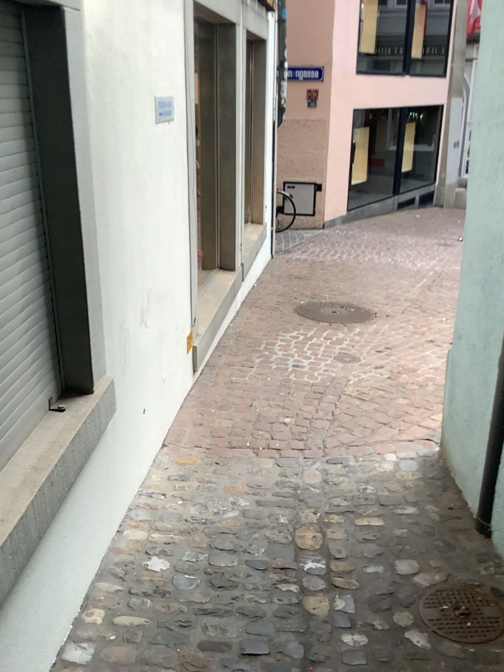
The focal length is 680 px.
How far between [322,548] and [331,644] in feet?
1.61

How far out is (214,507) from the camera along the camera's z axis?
110 inches

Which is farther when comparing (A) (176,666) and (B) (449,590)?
(B) (449,590)

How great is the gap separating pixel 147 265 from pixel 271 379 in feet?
5.25

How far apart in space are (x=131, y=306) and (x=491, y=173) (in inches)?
56.5

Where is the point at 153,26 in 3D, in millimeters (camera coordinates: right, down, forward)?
(-410, -1293, 2810)

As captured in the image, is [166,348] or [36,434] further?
[166,348]

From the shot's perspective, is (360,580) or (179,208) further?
(179,208)

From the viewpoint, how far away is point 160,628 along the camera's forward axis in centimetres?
210

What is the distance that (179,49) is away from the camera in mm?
3199

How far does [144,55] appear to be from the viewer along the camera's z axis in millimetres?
2564

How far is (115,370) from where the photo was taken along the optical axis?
8.18 ft

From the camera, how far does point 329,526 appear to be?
2688 mm

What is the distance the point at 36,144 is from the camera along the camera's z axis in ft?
6.17

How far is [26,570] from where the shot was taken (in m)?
1.68

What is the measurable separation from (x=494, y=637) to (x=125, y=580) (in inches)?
47.2

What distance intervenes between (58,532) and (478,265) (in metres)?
1.86

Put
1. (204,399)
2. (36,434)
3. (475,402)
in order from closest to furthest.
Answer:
(36,434) < (475,402) < (204,399)

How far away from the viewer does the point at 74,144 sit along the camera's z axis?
6.57 feet

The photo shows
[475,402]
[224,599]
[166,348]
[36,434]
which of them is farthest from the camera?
[166,348]

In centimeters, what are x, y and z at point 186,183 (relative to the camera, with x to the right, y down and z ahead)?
(-36, -83, 364)

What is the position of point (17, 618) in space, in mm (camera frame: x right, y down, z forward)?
(-563, 678, 1640)

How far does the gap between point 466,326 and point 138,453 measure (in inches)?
59.6
